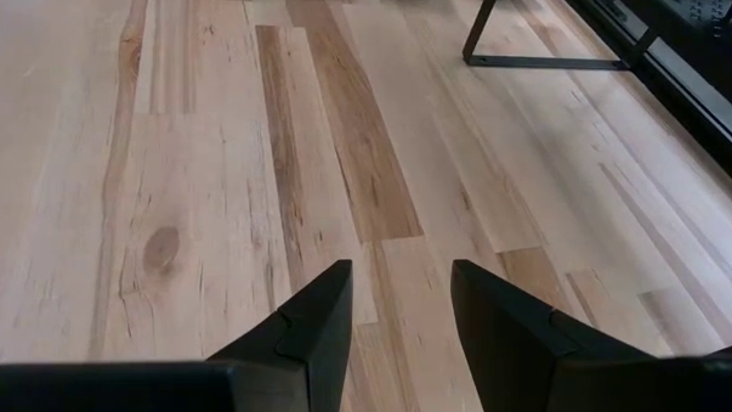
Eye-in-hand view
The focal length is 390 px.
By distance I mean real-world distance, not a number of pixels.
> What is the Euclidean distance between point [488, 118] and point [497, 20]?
7 in
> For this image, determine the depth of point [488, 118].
13 in
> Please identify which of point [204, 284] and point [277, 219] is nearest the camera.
point [204, 284]
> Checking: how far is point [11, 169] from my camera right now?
9 in
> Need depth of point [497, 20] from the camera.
18 in
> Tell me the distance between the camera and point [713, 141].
15 in
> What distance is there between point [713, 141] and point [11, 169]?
22 in
